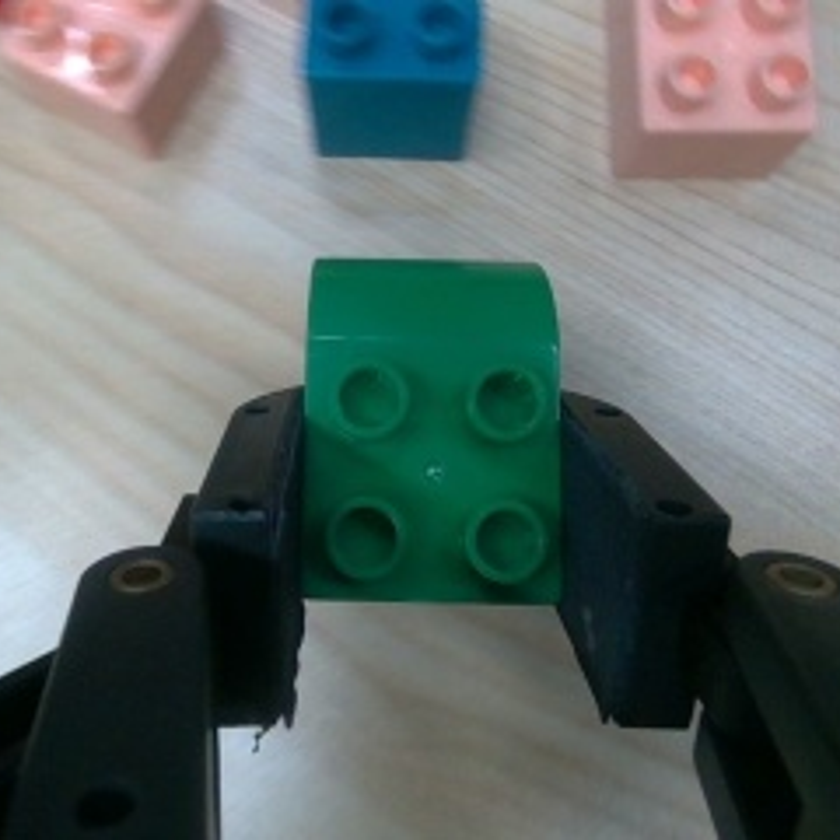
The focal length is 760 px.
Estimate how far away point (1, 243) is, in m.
0.16
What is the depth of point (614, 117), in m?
0.15
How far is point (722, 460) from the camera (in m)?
0.15
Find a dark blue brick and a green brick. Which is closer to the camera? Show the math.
Dark blue brick: at (393, 61), depth ≈ 13.2 cm
Green brick: at (435, 344), depth ≈ 9.0 cm
Depths: 9.0 < 13.2
Closer to the camera: green brick
